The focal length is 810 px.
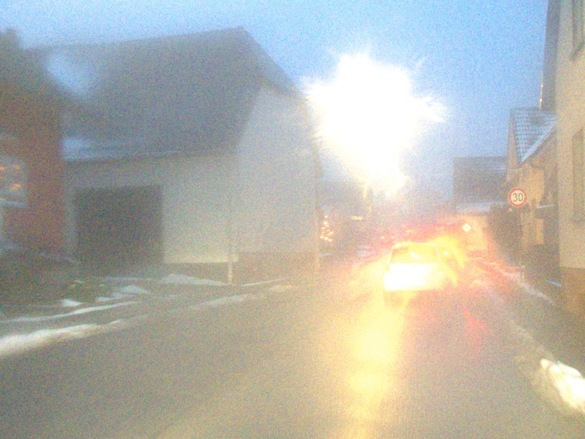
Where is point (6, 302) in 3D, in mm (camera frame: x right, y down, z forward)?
(-6334, 1758, 18349)

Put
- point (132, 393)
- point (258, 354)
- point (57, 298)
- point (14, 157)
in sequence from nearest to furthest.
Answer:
point (132, 393)
point (258, 354)
point (57, 298)
point (14, 157)

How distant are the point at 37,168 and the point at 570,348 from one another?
16.2 m

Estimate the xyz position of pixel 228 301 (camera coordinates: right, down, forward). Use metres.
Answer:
(-1.62, 2.01, 20.79)

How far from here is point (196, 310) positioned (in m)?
18.5

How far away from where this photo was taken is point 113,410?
285 inches

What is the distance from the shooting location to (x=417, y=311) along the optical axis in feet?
62.3

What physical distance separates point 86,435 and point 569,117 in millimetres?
10989

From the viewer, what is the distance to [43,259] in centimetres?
1714

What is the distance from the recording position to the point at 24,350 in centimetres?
1117

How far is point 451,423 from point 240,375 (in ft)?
10.2

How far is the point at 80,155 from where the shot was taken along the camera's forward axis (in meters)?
29.7

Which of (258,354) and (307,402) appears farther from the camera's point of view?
(258,354)

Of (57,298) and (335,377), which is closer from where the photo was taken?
(335,377)

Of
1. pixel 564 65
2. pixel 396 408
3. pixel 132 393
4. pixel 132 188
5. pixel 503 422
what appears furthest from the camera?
pixel 132 188

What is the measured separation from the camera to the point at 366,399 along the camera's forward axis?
7796 millimetres

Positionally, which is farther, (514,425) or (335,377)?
(335,377)

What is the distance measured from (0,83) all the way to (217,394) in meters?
13.7

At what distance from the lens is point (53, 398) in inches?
311

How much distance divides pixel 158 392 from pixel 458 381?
3.17 meters

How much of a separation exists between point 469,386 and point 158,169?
73.0ft

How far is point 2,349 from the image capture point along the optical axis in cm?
1096

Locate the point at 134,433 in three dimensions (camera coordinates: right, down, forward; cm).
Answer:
(-127, 164, 656)
